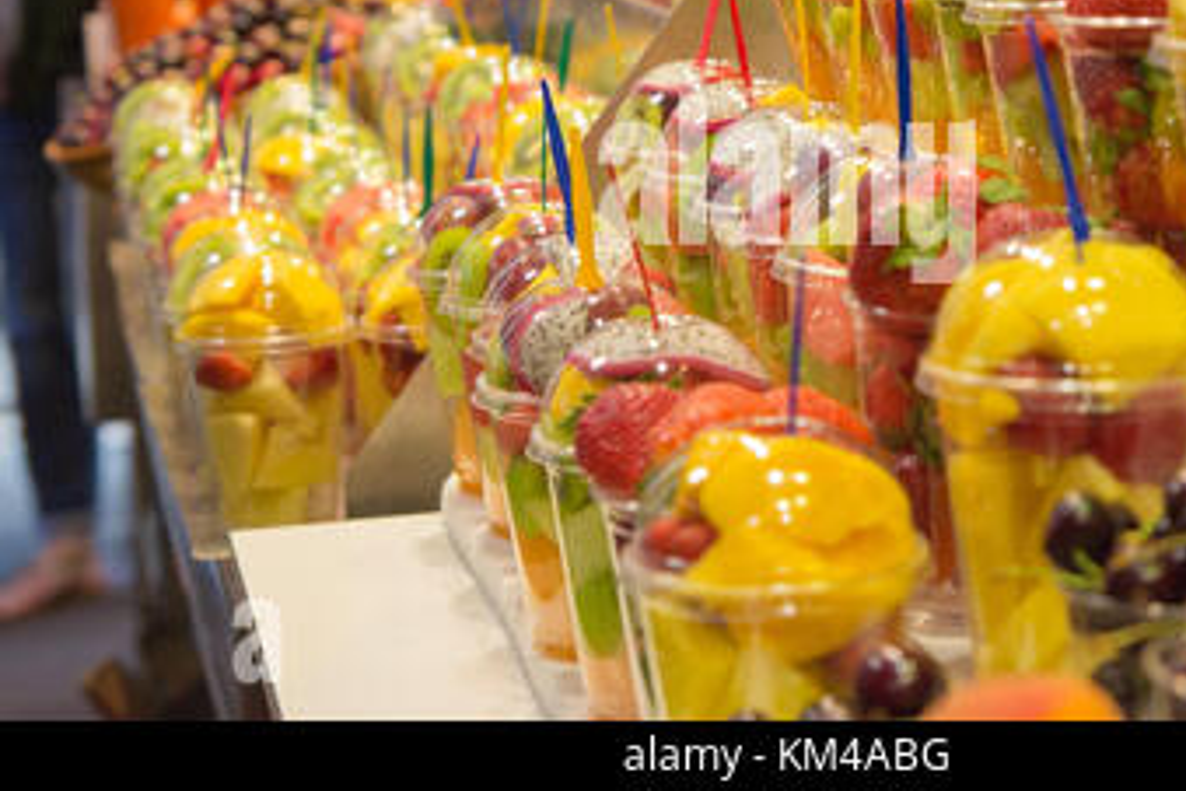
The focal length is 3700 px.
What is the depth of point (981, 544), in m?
1.223
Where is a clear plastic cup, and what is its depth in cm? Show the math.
Location: (757, 617)
Edge pixels: (641, 628), (904, 603)
Apparent span = sqrt((904 - 641)**2 + (628 - 603)**2) = 264 px
Actual span ~ 8.4 cm
Distance = focal length * actual span / apparent span = 3700 * 8.4 / 264 = 117.7 cm
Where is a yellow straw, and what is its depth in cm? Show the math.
Location: (582, 211)
Edge pixels: (572, 127), (593, 288)
Apparent span = sqrt((593 - 572)**2 + (288 - 127)**2) = 162 px
Actual span ~ 6.7 cm
Distance = focal length * actual span / apparent span = 3700 * 6.7 / 162 = 153.0 cm
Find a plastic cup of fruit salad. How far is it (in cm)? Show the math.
Location: (1040, 477)
Edge pixels: (988, 670), (1100, 376)
Apparent span = sqrt((1100 - 988)**2 + (670 - 376)**2) = 315 px
Actual span ~ 10.2 cm
Distance = focal length * actual span / apparent span = 3700 * 10.2 / 315 = 119.8 cm
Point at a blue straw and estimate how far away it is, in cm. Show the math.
Location: (1058, 138)
Edge pixels: (1030, 19), (1082, 243)
Apparent span = sqrt((1082 - 1030)**2 + (243 - 19)**2) = 230 px
Actual span ~ 7.6 cm
Distance = focal length * actual span / apparent span = 3700 * 7.6 / 230 = 122.3 cm
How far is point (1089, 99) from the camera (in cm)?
136.3
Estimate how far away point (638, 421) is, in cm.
132.8
